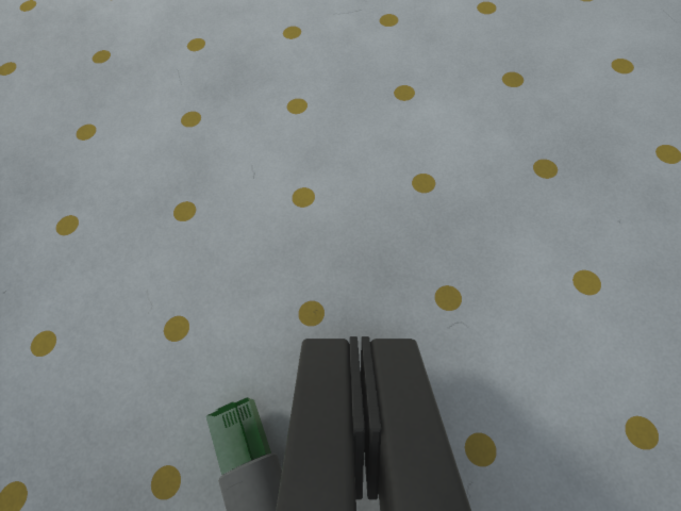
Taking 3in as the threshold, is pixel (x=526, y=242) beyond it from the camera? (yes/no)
yes
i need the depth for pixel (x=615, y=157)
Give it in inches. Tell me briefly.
The estimated depth of pixel (x=615, y=157) from the camera is 5.7in.
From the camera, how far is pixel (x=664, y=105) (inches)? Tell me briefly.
In camera coordinates, pixel (x=664, y=105) has a depth of 6.0in.
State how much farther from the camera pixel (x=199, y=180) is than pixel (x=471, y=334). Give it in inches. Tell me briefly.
Pixel (x=199, y=180) is farther from the camera than pixel (x=471, y=334) by 1.2in.
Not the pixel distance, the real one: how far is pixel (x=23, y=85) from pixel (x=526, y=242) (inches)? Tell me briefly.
The distance from pixel (x=23, y=85) to pixel (x=526, y=242) is 8.3in.
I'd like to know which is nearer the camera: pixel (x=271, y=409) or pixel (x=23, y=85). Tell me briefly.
Out of pixel (x=271, y=409) and pixel (x=23, y=85), closest to the camera is pixel (x=271, y=409).
